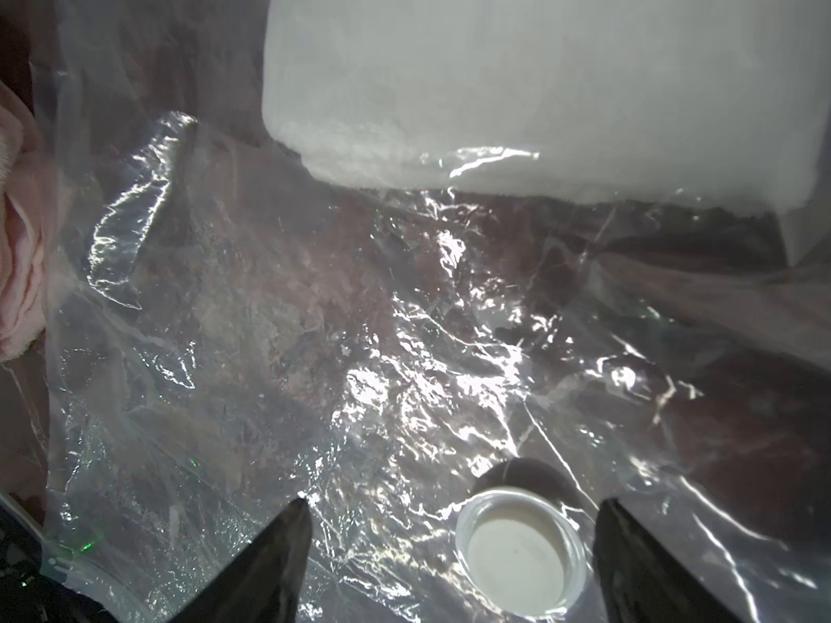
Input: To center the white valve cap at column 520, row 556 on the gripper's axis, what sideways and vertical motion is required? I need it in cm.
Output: Move the gripper 2.9 cm to the right and 7.5 cm down.
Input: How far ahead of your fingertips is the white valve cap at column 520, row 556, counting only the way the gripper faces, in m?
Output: 0.033 m from the fingertips.
